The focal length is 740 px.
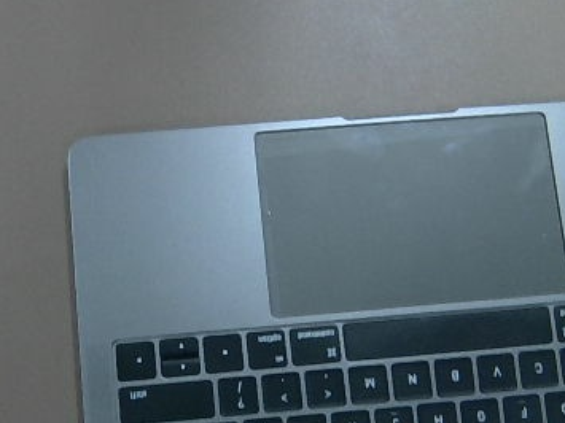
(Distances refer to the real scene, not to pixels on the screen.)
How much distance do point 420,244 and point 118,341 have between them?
5.55 inches

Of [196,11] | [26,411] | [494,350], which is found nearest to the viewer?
[26,411]

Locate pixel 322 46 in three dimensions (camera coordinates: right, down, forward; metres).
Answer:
(0.018, -0.078, 0.364)

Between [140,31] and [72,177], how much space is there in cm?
7.9

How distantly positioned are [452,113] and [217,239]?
12.3 centimetres

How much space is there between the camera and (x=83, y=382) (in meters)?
0.307

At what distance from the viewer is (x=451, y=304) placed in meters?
0.333

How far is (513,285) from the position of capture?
33.9cm

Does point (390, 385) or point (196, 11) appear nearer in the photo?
point (390, 385)

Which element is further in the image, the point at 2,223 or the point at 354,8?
the point at 354,8

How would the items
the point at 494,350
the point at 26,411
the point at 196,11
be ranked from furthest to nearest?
the point at 196,11 > the point at 494,350 > the point at 26,411

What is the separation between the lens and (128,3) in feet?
1.168

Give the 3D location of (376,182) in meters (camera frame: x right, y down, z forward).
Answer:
(0.042, -0.013, 0.342)

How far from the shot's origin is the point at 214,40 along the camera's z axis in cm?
35.7

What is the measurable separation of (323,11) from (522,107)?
0.103 metres

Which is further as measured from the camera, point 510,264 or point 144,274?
point 510,264

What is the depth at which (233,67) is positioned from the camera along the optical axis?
356 mm

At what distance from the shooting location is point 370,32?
368mm

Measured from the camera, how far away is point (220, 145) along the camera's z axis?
0.337 meters

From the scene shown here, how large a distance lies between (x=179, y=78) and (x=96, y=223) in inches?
3.16

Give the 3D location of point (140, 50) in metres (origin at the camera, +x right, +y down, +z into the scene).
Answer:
(-0.067, -0.076, 0.352)

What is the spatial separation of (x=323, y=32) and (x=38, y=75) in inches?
5.35

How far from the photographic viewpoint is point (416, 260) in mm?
336
